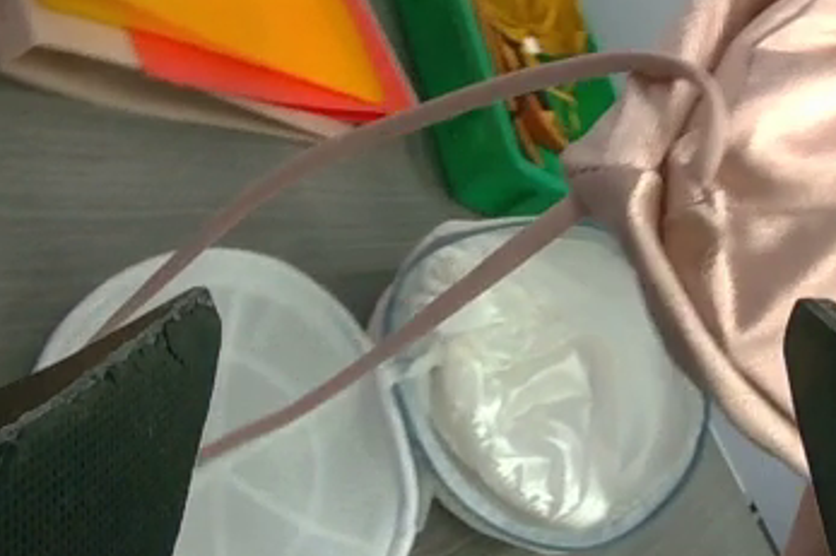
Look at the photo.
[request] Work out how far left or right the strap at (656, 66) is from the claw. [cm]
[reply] right by 2.7 centimeters
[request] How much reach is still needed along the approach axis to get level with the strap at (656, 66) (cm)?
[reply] 4.8 centimeters
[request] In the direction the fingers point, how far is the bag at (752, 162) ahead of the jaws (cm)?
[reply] 3.5 centimeters
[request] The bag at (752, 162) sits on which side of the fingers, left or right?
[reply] right
